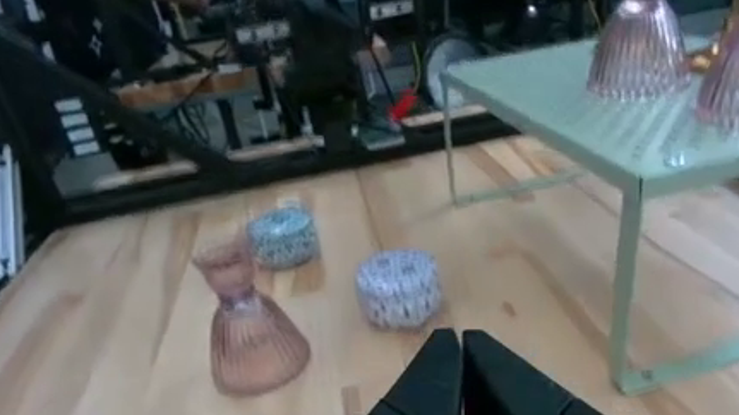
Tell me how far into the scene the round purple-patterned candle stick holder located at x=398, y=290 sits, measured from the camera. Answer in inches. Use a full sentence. Seen from the camera, the round purple-patterned candle stick holder located at x=398, y=290 lies at a depth of 15.0 in.
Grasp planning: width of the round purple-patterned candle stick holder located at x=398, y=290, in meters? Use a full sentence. Edge to edge, the round purple-patterned candle stick holder located at x=398, y=290 spans 0.058 m.
